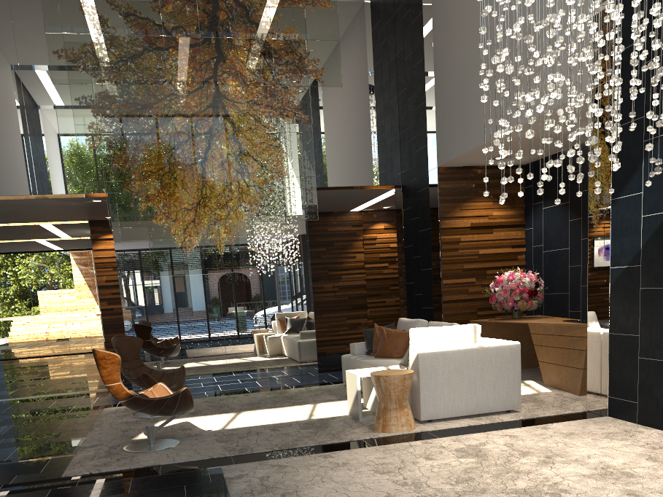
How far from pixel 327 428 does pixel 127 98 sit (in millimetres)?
5106

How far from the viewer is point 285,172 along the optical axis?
8903 mm

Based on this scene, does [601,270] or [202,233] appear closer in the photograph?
[601,270]

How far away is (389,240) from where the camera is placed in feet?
43.5

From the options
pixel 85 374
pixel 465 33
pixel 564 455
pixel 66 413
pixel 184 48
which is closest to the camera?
pixel 564 455

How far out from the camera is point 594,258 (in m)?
5.70

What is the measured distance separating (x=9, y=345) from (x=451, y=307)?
13.3 metres

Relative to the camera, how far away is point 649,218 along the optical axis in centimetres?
507

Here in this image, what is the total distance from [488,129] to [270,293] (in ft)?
12.8

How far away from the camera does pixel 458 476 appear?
392cm

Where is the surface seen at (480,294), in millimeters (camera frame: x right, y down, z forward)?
(2095, 643, 8970)

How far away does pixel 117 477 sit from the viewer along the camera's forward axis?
4.44m

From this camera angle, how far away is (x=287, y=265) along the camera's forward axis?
384 inches

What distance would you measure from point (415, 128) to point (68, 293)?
11.8 m

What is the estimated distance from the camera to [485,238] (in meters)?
9.05

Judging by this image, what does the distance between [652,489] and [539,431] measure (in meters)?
1.59

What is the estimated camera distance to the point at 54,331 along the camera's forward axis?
1727 cm

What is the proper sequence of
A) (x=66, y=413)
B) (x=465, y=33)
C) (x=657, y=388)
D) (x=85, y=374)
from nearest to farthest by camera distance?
(x=657, y=388) → (x=66, y=413) → (x=465, y=33) → (x=85, y=374)

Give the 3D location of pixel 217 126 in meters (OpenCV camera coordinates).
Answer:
(-1.46, -1.51, 8.73)

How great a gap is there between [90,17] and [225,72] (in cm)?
166

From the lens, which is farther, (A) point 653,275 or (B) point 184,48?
(B) point 184,48

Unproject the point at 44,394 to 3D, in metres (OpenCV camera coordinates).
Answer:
(-4.37, 2.17, 9.35)

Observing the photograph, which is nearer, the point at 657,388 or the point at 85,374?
the point at 657,388
